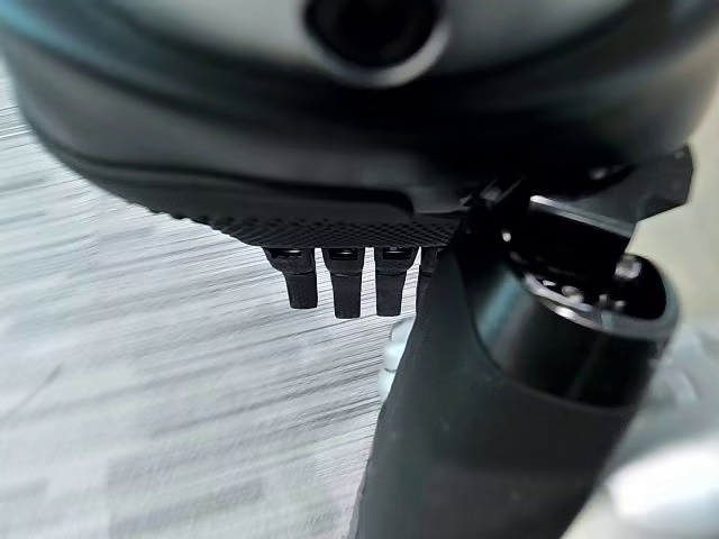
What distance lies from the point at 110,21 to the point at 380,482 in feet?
0.328

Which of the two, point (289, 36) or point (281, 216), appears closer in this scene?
point (289, 36)

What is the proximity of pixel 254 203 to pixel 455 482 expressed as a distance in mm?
67

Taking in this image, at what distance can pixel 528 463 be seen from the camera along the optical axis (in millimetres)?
60

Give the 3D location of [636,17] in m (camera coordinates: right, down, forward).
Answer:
(0.030, -0.030, 0.038)

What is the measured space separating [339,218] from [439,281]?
2.4 centimetres

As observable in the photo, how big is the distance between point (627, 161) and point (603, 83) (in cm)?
1.6

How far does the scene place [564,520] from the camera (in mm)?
68

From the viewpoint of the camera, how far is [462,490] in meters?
0.068

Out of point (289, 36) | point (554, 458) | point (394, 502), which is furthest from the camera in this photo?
point (394, 502)

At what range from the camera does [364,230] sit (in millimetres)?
78

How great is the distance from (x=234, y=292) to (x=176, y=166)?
58.9cm

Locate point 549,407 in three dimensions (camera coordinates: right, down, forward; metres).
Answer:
(0.028, 0.020, 0.054)

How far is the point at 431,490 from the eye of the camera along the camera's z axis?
0.236 feet

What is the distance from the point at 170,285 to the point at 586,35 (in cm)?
68.3

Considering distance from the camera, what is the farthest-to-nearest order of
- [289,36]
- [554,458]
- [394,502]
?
[394,502]
[554,458]
[289,36]

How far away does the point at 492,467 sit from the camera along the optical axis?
0.205ft

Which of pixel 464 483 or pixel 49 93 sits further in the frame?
pixel 464 483

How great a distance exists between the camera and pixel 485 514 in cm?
6.9

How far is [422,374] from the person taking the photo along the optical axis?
67 millimetres

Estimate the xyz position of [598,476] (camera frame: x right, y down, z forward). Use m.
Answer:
(0.041, 0.035, 0.062)

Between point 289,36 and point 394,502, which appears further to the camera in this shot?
point 394,502

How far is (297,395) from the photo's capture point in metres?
0.569
